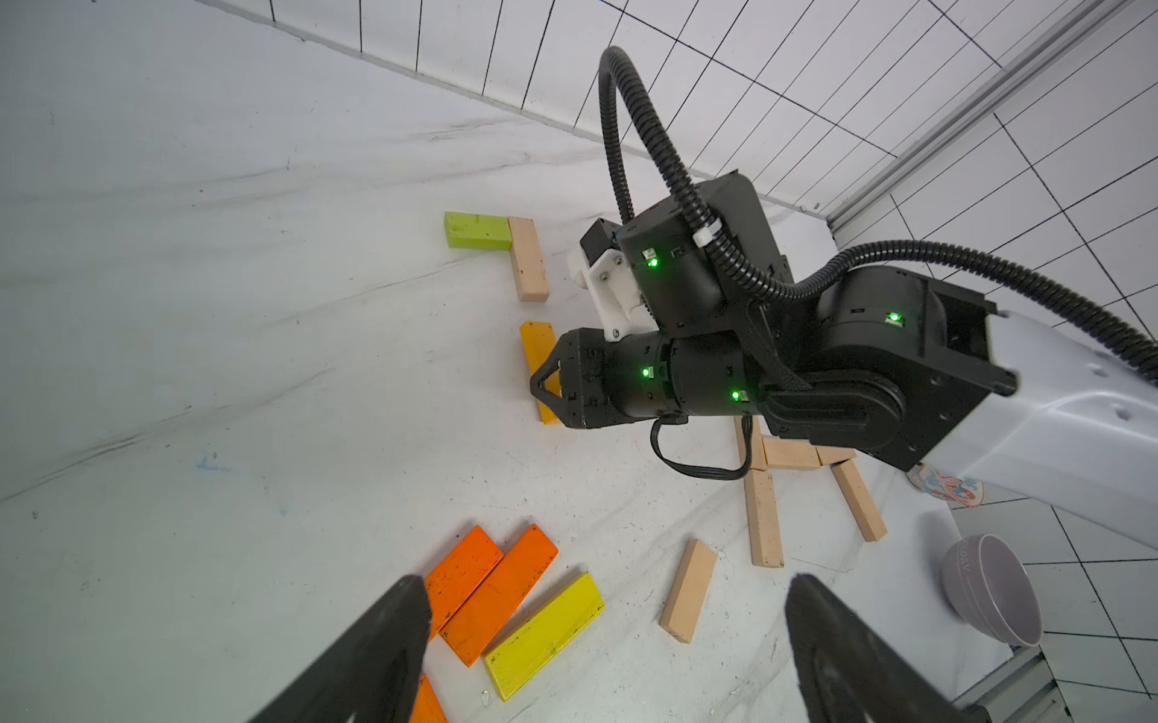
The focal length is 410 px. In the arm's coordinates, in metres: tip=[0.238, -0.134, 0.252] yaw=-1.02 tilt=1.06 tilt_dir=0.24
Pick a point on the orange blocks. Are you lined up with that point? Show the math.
Orange blocks: pixel (502, 588)
Where the gripper would land if it went straight down: (435, 601)
Error right in the picture ~ 0.041 m
Error up in the picture ~ 0.008 m
Picture right, in the arm's axes = (cos(yaw), sin(yaw)) = (cos(-1.02), sin(-1.02)) = (0.523, -0.852)
Picture up, in the arm's axes = (-sin(yaw), cos(yaw)) = (0.852, 0.523)
Move = error right * picture right + error up * picture up = 0.041 * (0.523, -0.852) + 0.008 * (0.852, 0.523) = (0.028, -0.031) m
Target = tip + move = (0.238, -0.134) + (0.028, -0.031) = (0.266, -0.165) m
Distance to move = sqrt(0.028**2 + (-0.031)**2) = 0.042 m
Lined up (within 0.02 m)? 0.042 >= 0.02, so no
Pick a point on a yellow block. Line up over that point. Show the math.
Yellow block: pixel (541, 631)
Where the gripper would land if it went straight down: (435, 601)
Error right in the picture ~ 0.073 m
Error up in the picture ~ -0.017 m
Picture right, in the arm's axes = (cos(yaw), sin(yaw)) = (cos(-1.02), sin(-1.02)) = (0.523, -0.852)
Picture up, in the arm's axes = (-sin(yaw), cos(yaw)) = (0.852, 0.523)
Move = error right * picture right + error up * picture up = 0.073 * (0.523, -0.852) + (-0.017) * (0.852, 0.523) = (0.024, -0.071) m
Target = tip + move = (0.238, -0.134) + (0.024, -0.071) = (0.262, -0.205) m
Distance to move = sqrt(0.024**2 + (-0.071)**2) = 0.075 m
Already lined up (within 0.02 m)? 0.075 >= 0.02, so no
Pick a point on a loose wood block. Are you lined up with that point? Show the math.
Loose wood block: pixel (689, 588)
Where the gripper would land if it went straight down: (435, 601)
Error right in the picture ~ 0.204 m
Error up in the picture ~ 0.010 m
Picture right, in the arm's axes = (cos(yaw), sin(yaw)) = (cos(-1.02), sin(-1.02)) = (0.523, -0.852)
Picture up, in the arm's axes = (-sin(yaw), cos(yaw)) = (0.852, 0.523)
Move = error right * picture right + error up * picture up = 0.204 * (0.523, -0.852) + 0.010 * (0.852, 0.523) = (0.115, -0.169) m
Target = tip + move = (0.238, -0.134) + (0.115, -0.169) = (0.353, -0.303) m
Distance to move = sqrt(0.115**2 + (-0.169)**2) = 0.204 m
Lined up (within 0.02 m)? 0.204 >= 0.02, so no
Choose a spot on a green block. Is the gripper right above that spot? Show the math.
Green block: pixel (477, 230)
Where the gripper would land if it went straight down: (435, 601)
Error right in the picture ~ -0.018 m (as if seen from straight overhead; perspective puts the point's pixel right of the landing spot)
Error up in the picture ~ 0.295 m
Picture right, in the arm's axes = (cos(yaw), sin(yaw)) = (cos(-1.02), sin(-1.02)) = (0.523, -0.852)
Picture up, in the arm's axes = (-sin(yaw), cos(yaw)) = (0.852, 0.523)
Move = error right * picture right + error up * picture up = -0.018 * (0.523, -0.852) + 0.295 * (0.852, 0.523) = (0.242, 0.170) m
Target = tip + move = (0.238, -0.134) + (0.242, 0.170) = (0.480, 0.036) m
Distance to move = sqrt(0.242**2 + 0.170**2) = 0.296 m
Lined up (within 0.02 m)? 0.296 >= 0.02, so no
